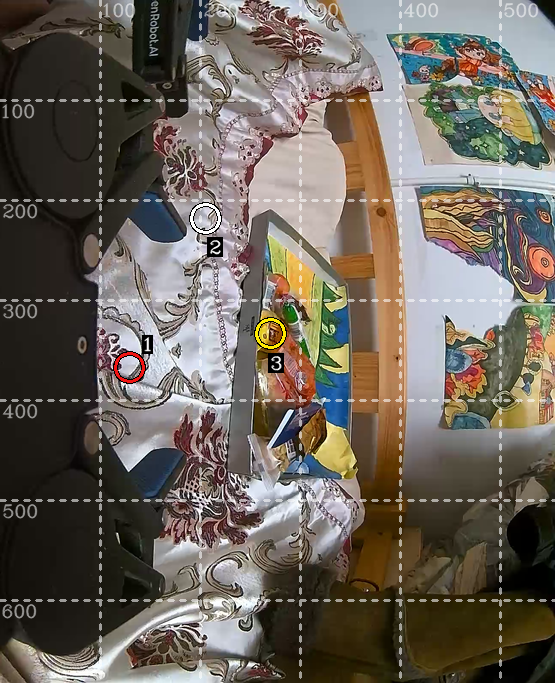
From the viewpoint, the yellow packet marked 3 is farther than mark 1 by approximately 17.7 cm.
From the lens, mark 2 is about 33.4 cm away.
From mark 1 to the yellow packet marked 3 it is 20.7 cm.
